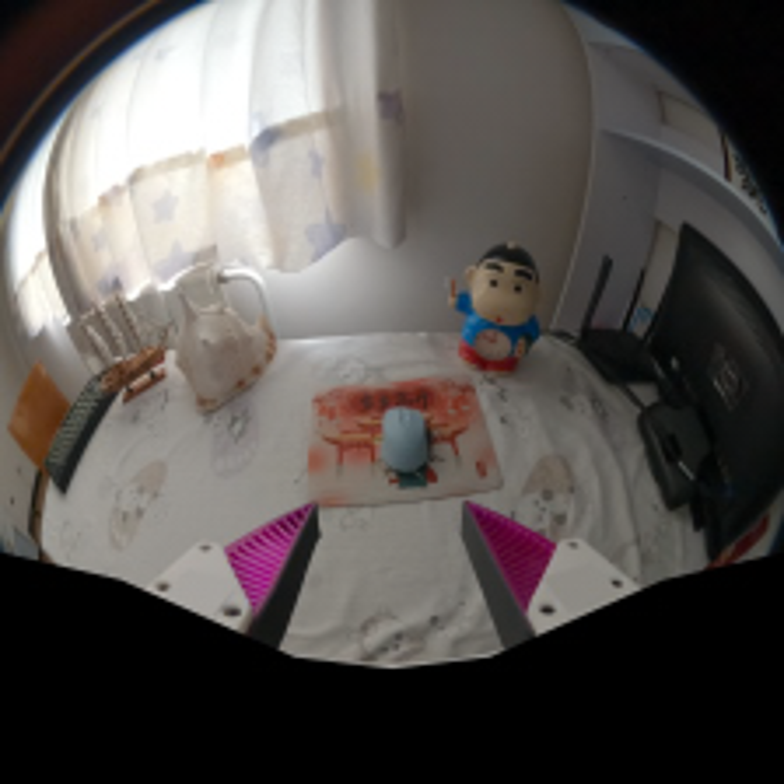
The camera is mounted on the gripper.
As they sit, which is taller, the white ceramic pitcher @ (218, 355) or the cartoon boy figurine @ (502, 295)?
cartoon boy figurine
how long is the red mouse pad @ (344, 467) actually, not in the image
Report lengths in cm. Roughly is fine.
27
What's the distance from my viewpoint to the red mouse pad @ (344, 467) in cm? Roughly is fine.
41
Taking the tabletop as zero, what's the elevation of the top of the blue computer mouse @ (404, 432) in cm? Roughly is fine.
4
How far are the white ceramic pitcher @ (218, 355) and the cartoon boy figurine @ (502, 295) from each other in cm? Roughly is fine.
44
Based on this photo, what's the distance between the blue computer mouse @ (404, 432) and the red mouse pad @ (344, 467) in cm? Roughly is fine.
10
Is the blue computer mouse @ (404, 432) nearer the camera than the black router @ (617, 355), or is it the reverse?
blue computer mouse
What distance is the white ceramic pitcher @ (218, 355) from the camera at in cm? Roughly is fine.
43
